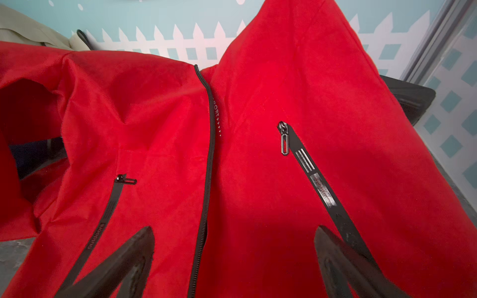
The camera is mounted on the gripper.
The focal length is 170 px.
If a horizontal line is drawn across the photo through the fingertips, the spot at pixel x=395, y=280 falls below it.
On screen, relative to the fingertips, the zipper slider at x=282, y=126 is higher.
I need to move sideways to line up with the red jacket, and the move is 162 mm left.
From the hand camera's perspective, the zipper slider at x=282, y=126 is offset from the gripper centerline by 13 mm up.
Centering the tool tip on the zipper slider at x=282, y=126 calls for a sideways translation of 58 mm right.
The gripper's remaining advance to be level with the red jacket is 186 mm.
